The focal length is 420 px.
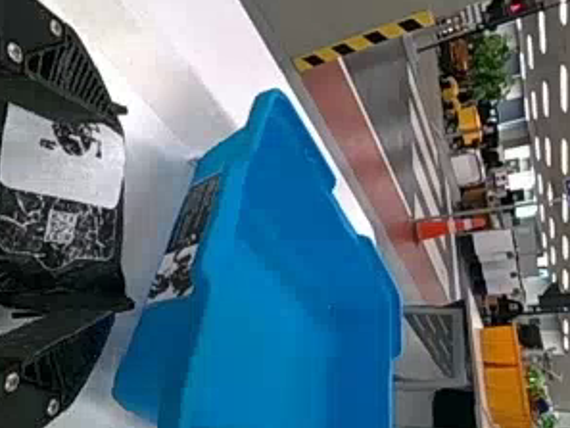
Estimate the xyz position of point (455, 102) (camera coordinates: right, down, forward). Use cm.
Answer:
(353.7, -232.3, 889.1)

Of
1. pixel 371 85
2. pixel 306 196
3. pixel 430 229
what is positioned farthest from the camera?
pixel 430 229

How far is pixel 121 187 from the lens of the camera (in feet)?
0.672

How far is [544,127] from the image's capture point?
314.95 inches

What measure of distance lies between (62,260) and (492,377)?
2.152 m

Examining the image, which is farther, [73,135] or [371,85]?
[371,85]

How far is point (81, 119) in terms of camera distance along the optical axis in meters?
0.149

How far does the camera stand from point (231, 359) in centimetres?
31.6

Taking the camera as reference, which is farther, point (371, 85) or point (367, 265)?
point (371, 85)

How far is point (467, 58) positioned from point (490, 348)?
27.926 ft

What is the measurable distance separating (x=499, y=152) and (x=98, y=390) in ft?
31.510

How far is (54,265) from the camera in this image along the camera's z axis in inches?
6.84

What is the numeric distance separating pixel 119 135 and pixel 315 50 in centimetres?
243.2

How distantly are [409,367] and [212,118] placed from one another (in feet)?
11.820

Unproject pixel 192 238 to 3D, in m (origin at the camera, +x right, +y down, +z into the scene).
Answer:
(-0.055, 0.015, 0.244)

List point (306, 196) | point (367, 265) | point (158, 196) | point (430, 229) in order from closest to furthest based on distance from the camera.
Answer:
point (158, 196), point (306, 196), point (367, 265), point (430, 229)

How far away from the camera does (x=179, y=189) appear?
0.979 feet

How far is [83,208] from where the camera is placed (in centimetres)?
18.4

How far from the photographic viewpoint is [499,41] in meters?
8.756

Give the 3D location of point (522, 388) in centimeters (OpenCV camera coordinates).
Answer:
(102.0, 75.4, 183.8)

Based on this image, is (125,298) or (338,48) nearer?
(125,298)

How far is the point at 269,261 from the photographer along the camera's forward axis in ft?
1.274
